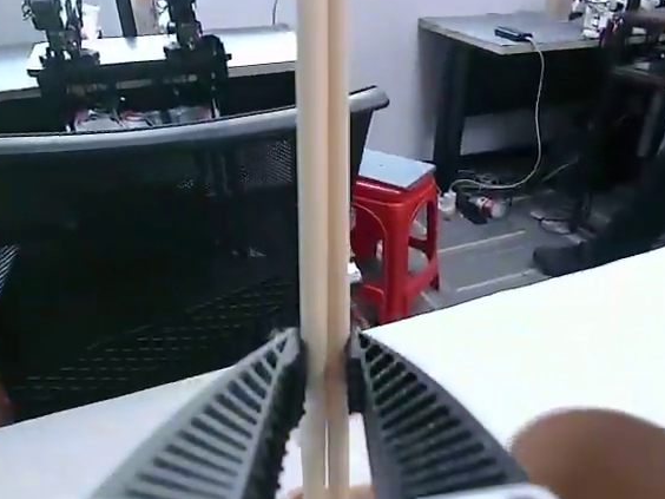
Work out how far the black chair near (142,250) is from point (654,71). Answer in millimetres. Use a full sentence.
From the black chair near (142,250) to point (654,71) it is 1700 mm.
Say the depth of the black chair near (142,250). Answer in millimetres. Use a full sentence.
The estimated depth of the black chair near (142,250) from the camera is 580 mm.
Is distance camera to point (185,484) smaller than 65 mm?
No.
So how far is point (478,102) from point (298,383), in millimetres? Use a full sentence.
In the real scene, point (478,102) and point (298,383) are separated by 2327 mm, point to point.
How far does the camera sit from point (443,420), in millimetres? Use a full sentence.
Looking through the camera, point (443,420) is about 96 mm away.
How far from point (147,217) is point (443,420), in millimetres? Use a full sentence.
Point (443,420) and point (147,217) are 490 mm apart.
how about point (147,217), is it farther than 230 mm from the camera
Yes.
